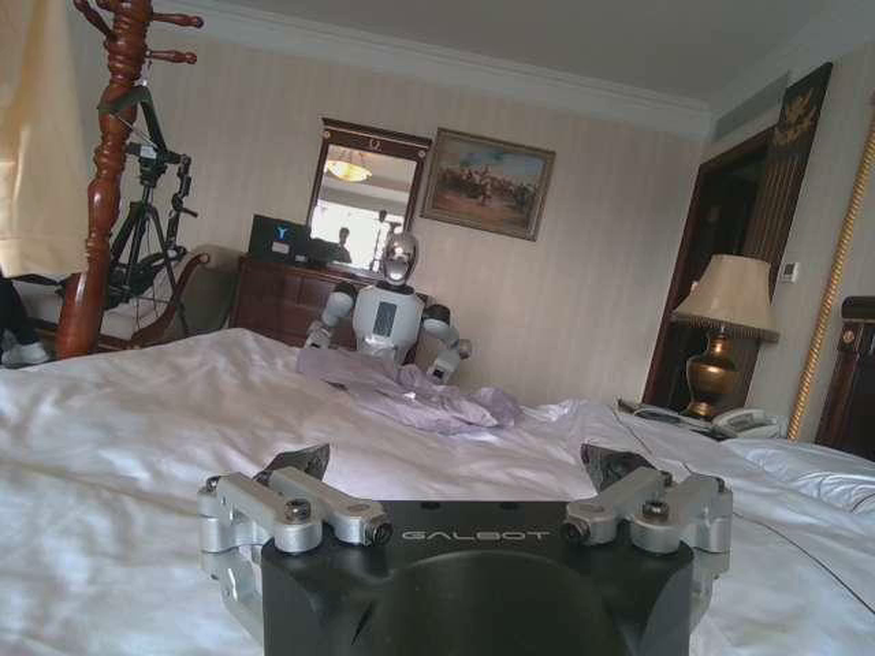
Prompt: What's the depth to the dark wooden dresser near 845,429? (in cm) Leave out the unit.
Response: 176.2

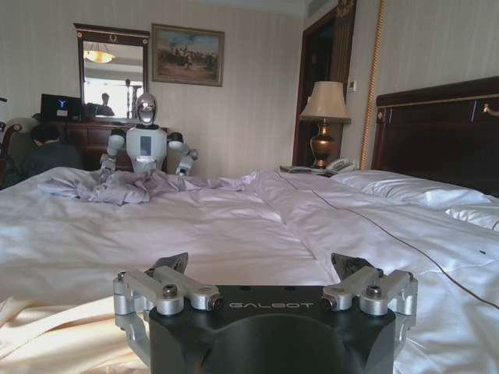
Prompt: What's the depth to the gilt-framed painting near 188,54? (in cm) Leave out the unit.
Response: 347.5

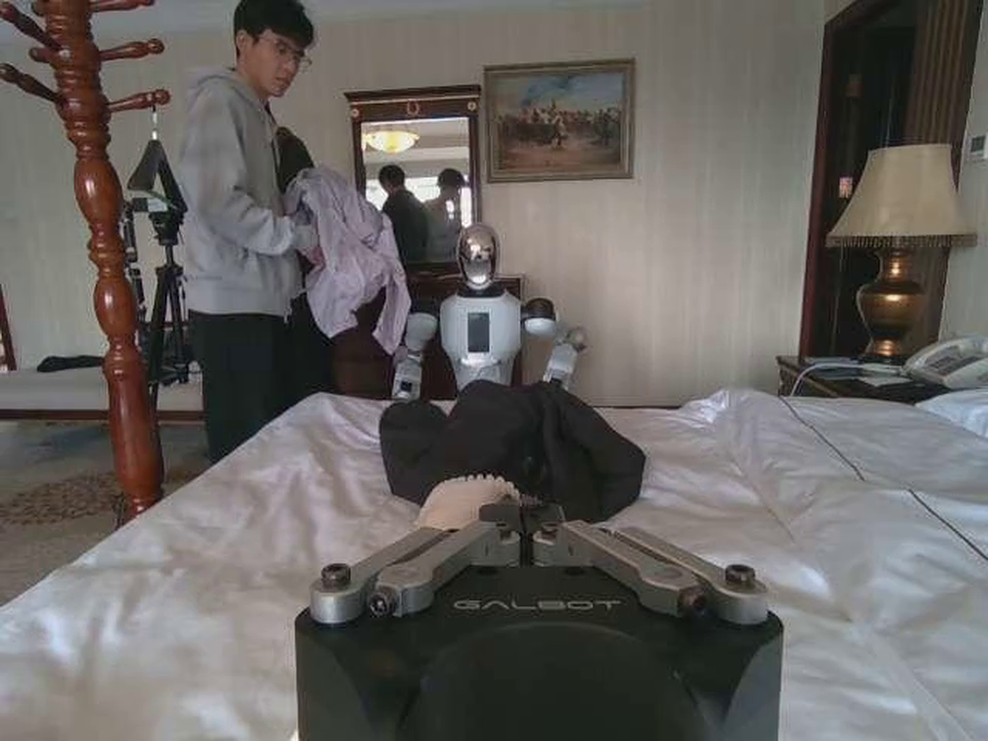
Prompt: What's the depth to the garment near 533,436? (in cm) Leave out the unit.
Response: 117.1

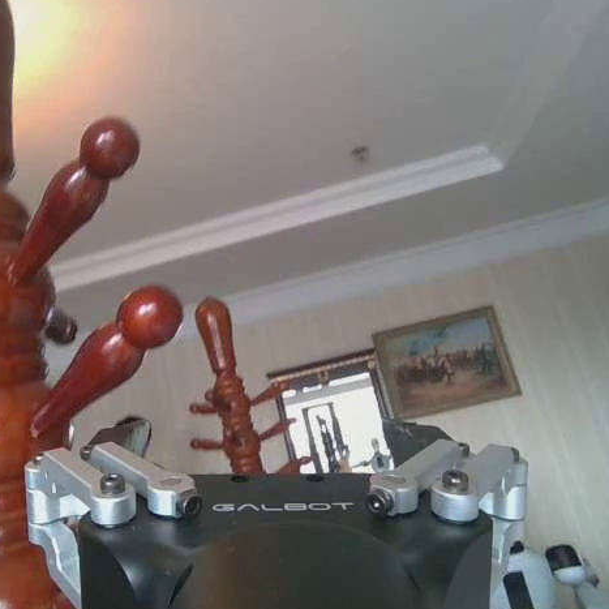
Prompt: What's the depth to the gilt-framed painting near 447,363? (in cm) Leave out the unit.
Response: 338.5

